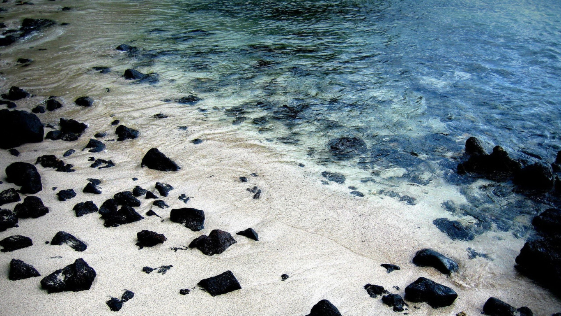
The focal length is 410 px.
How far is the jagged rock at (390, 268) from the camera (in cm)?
375.0
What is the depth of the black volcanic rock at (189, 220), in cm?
402.0
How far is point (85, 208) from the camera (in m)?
4.023
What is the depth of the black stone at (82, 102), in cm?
673.8
